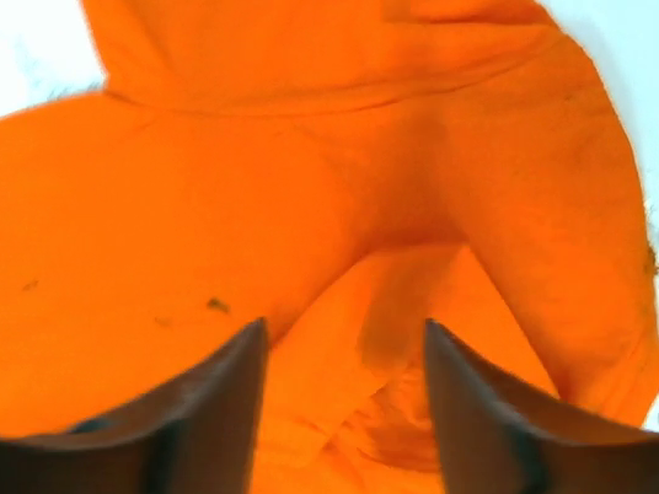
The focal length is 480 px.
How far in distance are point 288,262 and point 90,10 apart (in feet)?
0.483

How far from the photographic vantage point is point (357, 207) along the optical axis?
22.3cm

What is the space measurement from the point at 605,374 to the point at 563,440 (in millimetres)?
185

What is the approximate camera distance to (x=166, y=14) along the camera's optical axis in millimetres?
221

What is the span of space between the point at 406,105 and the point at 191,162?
0.104m

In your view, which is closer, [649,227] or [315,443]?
[649,227]

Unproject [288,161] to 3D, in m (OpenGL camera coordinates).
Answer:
(-0.019, 0.039, -0.225)

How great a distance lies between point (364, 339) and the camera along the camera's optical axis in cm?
23.0

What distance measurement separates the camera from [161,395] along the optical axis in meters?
0.091

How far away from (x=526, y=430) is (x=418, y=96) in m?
0.168

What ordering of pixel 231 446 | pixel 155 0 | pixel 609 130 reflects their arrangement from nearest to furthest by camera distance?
1. pixel 231 446
2. pixel 609 130
3. pixel 155 0

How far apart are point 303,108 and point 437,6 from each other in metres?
0.070

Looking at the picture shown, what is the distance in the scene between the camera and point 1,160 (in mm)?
253

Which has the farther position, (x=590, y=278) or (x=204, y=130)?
(x=204, y=130)

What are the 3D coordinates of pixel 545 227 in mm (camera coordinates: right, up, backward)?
(95, 8, -208)

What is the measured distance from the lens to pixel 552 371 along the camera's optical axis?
22.0 centimetres

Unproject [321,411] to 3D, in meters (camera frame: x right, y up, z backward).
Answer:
(-0.004, -0.086, -0.248)

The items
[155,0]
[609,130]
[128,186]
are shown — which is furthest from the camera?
[128,186]

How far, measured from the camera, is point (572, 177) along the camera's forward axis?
0.662 feet

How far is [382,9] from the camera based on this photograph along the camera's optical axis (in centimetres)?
20.3

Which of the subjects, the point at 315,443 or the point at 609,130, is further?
the point at 315,443

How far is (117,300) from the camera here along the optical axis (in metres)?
0.259

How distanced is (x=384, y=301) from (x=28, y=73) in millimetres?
206
